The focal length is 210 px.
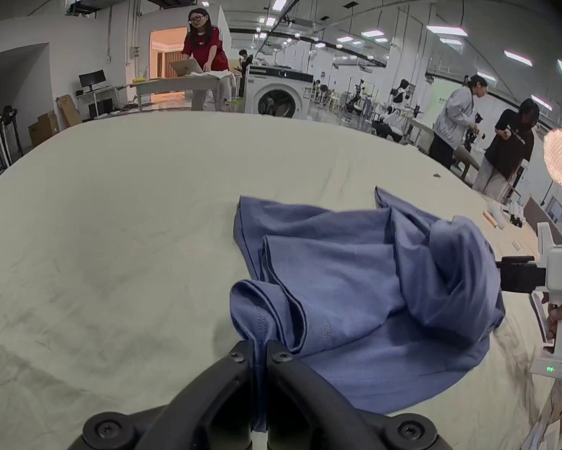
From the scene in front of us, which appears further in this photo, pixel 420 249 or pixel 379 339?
pixel 420 249

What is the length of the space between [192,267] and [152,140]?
0.434 m

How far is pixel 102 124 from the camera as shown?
60.5 cm

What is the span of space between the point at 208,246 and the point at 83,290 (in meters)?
0.137

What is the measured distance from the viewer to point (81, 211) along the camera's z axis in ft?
0.695

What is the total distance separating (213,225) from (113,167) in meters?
0.280

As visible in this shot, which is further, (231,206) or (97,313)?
(231,206)

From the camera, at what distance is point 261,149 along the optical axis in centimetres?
44.9

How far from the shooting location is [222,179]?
1.039 ft

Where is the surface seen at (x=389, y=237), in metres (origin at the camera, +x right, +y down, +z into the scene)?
(0.145, 0.014, 0.261)

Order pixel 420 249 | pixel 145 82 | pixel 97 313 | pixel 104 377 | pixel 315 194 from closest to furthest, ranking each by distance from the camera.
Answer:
pixel 104 377 → pixel 97 313 → pixel 420 249 → pixel 315 194 → pixel 145 82

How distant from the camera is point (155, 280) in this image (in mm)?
164

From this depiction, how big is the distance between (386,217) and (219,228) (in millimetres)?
225

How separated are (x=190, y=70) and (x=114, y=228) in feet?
6.491

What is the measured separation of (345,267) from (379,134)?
5214 mm

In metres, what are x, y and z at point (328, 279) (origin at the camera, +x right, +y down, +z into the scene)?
(0.036, 0.041, 0.154)

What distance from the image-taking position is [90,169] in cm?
30.5

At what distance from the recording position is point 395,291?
19.6cm

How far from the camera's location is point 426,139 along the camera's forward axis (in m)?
4.765

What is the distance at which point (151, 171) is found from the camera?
0.311 m

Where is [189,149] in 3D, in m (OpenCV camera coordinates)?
(-0.187, -0.163, 0.403)

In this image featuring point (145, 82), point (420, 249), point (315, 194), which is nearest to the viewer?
point (420, 249)
